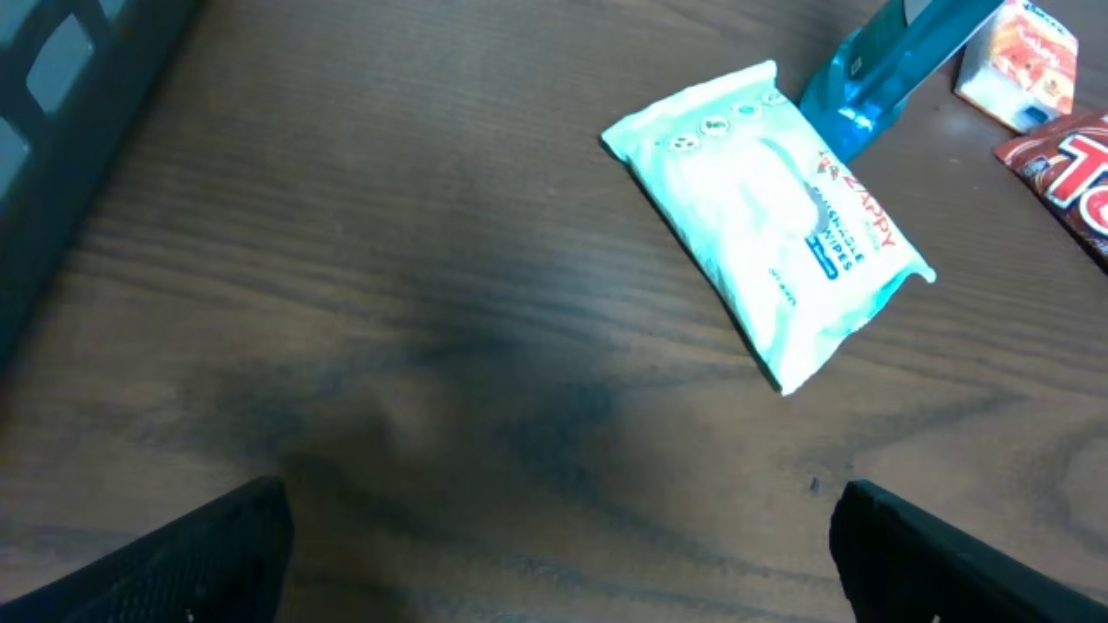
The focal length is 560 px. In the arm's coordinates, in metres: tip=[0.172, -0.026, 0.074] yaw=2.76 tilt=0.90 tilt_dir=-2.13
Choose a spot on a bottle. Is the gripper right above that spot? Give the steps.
Bottle: pixel (918, 32)
Going straight down, the gripper lands at: (489, 536)
Offset right in the image ~ 0.145 m
Offset up in the image ~ 0.180 m
Image right, in the arm's axes = (cos(yaw), sin(yaw)) = (cos(2.76), sin(2.76)) = (-0.928, 0.372)
Image up, in the arm's axes = (-sin(yaw), cos(yaw)) = (-0.372, -0.928)
Move = offset right * image right + offset up * image up = 0.145 * (-0.928, 0.372) + 0.180 * (-0.372, -0.928) = (-0.202, -0.113) m
New position = tip + move = (0.172, -0.026) + (-0.202, -0.113) = (-0.030, -0.139) m
Length of the move = sqrt((-0.202)**2 + (-0.113)**2) = 0.231 m
Lined up (within 0.02 m)? 0.231 >= 0.02, so no
